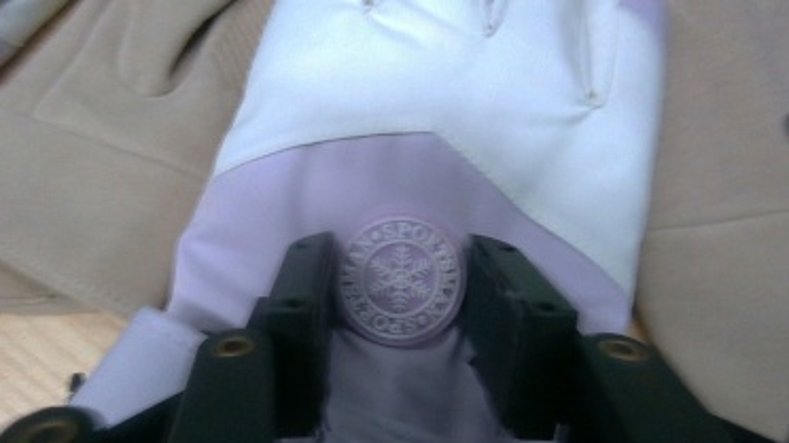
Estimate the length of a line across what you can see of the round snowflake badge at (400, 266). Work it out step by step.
Physical size ≈ 2.6 cm
Edge pixels: (400, 219), (400, 344)
Size in pixels = 344 - 219 = 125 px
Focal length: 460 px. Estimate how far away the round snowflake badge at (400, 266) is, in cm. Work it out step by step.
Distance = focal length × physical size / size in pixels = 460 × 2.6 / 125 = 9.6 cm
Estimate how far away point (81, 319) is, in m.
0.127
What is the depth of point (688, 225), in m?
0.120
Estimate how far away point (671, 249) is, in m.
0.119
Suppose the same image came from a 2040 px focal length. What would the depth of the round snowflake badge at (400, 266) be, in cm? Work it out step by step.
Distance = focal length × physical size / size in pixels = 2040 × 2.6 / 125 = 42.4 cm
